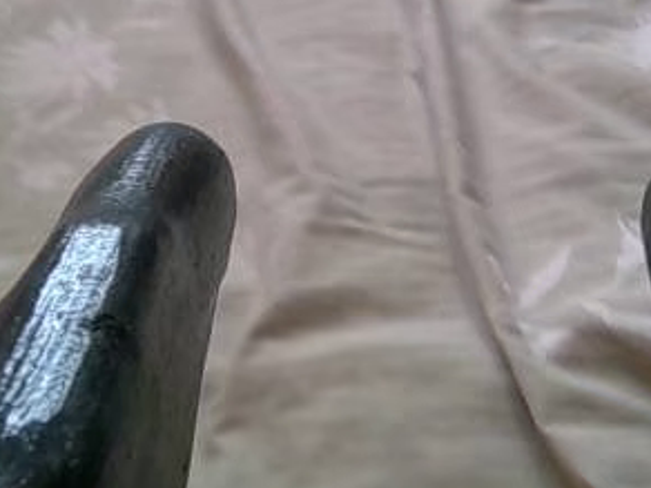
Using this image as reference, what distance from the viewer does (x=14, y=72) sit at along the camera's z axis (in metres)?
0.582

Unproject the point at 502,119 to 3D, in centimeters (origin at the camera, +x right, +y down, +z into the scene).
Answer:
(10.1, -7.1, 50.5)

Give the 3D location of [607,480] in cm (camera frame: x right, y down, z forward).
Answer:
(10.6, 8.8, 34.2)

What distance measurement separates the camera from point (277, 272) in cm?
43.9

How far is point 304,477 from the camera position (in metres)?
0.366

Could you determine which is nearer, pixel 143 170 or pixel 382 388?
pixel 143 170

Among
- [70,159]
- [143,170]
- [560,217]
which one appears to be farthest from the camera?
[70,159]

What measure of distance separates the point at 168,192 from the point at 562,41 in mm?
511

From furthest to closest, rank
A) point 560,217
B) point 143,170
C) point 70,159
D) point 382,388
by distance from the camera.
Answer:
1. point 70,159
2. point 560,217
3. point 382,388
4. point 143,170

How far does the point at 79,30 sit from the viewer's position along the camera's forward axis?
0.610 m

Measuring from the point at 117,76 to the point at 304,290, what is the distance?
0.740ft

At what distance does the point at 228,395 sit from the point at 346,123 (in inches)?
7.33

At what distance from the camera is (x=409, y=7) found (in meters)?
0.590

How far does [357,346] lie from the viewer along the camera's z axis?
405 mm

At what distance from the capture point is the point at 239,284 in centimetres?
43.9

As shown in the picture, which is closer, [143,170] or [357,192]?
[143,170]

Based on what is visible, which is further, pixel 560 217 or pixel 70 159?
pixel 70 159

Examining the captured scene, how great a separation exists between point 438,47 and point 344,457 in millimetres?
289

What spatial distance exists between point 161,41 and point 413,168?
213 millimetres

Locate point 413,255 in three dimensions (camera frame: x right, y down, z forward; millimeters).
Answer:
(43, 5, 438)

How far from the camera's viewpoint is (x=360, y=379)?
1.285ft

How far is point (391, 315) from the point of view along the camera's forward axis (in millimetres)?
414

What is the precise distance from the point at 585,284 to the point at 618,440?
0.261ft
